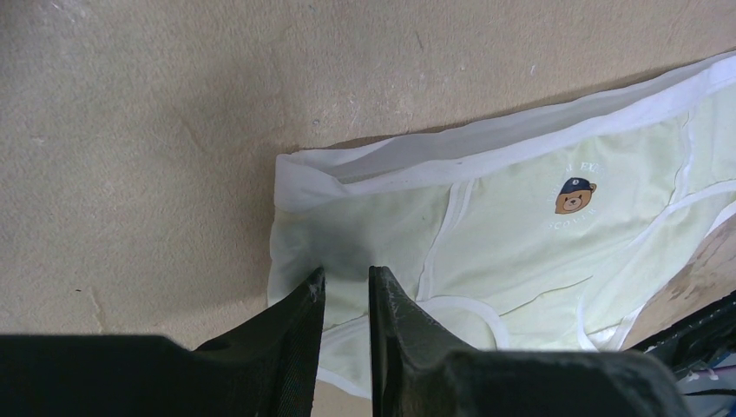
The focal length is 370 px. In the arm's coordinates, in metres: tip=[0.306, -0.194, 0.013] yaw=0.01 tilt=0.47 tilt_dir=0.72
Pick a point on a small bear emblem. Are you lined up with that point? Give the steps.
Small bear emblem: at (575, 193)
Spot straight below the gripper: (349, 267)
Gap right in the image: about 0.115 m
Gap up in the image: about 0.015 m
Image right, in the arm's axes = (cos(yaw), sin(yaw)) = (cos(0.01), sin(0.01)) = (1.000, 0.010)
Image up, in the arm's axes = (-sin(yaw), cos(yaw)) = (-0.010, 1.000)
Move = gap right * image right + gap up * image up = 0.115 * (1.000, 0.010) + 0.015 * (-0.010, 1.000) = (0.115, 0.016) m
Goal = tip + move = (0.306, -0.194) + (0.115, 0.016) = (0.421, -0.178) m
Length of the move = sqrt(0.115^2 + 0.016^2) = 0.116 m
Lined up (within 0.02 m)? 0.116 >= 0.02, so no
